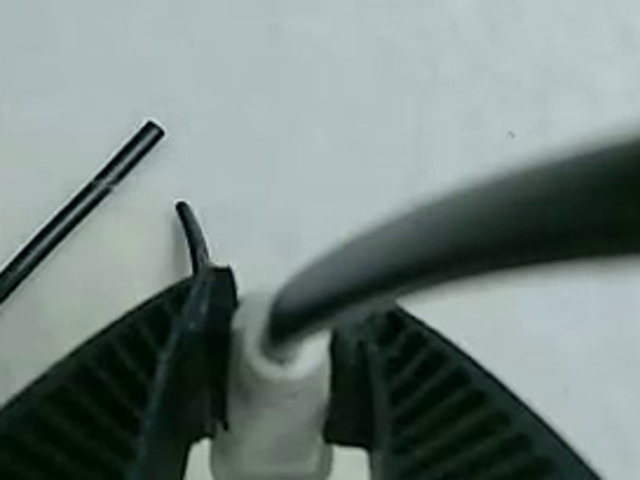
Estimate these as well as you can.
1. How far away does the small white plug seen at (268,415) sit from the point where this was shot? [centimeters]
The depth is 12.2 centimeters.
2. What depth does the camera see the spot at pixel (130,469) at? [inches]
The camera is 3.9 inches from the spot at pixel (130,469).
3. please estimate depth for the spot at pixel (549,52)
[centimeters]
About 25.1 centimeters.
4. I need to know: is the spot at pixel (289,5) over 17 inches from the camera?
no
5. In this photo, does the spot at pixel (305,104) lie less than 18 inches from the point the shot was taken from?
yes
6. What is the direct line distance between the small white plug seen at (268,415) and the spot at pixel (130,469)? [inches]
My estimate is 1.0 inches.
